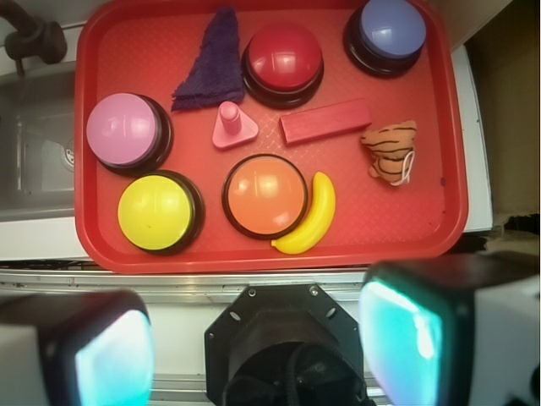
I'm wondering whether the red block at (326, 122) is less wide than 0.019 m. No
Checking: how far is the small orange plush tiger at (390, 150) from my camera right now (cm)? About 26.3 cm
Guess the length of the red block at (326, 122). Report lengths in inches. About 3.7 in
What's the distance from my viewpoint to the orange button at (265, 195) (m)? About 0.261 m
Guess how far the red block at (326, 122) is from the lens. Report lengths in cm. About 28.3 cm
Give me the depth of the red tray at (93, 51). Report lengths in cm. About 29.7 cm
